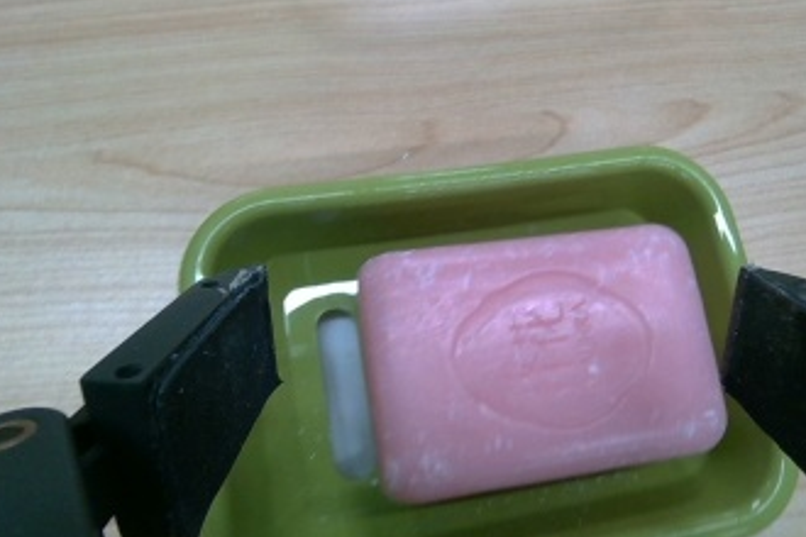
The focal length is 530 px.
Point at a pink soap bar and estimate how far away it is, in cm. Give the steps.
Position in the image: (540, 350)
Endpoints: (370, 382), (706, 336)
Apparent size = √((706 − 370)² + (382 − 336)²) = 339 px
Physical size ≈ 7.1 cm
Distance = focal length × physical size / apparent size = 530 × 7.1 / 339 = 11.1 cm
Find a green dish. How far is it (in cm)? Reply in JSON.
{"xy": [299, 521], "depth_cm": 12.4}
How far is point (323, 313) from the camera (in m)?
0.13
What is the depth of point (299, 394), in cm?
13.0
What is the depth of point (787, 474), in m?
0.12
